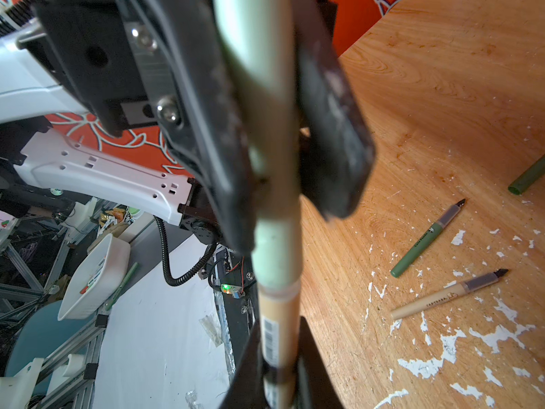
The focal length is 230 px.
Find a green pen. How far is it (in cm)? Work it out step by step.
Position in the image: (441, 223)
Edge pixels: (393, 276), (463, 198)
Apparent span = sqrt((463 - 393)^2 + (276 - 198)^2) = 105 px
Physical span ≈ 12.4 cm
Depth = focal length * physical span / apparent span = 230 * 12.4 / 105 = 27.2 cm
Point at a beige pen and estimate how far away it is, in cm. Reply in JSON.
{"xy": [466, 287], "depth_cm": 24.0}
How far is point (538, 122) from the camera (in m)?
0.281
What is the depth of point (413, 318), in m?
0.259
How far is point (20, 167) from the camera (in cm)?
26.4
